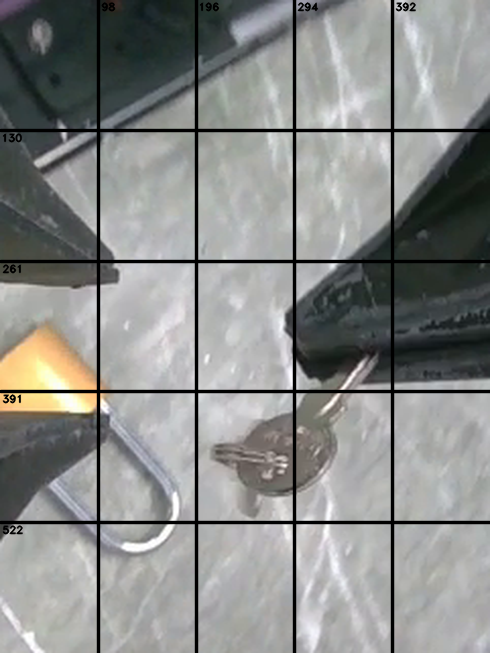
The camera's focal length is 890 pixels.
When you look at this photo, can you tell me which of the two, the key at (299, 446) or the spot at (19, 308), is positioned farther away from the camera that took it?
the spot at (19, 308)
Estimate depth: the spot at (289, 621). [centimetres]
about 44.1 cm
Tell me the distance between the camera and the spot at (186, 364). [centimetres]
about 44.0 cm
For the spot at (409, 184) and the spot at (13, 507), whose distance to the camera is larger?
the spot at (409, 184)
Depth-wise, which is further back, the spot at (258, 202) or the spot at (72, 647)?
the spot at (258, 202)
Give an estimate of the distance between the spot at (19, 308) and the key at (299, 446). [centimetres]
about 27.6 cm
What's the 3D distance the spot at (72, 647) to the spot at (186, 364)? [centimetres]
about 14.5 cm
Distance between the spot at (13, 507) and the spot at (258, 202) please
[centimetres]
about 38.9 cm
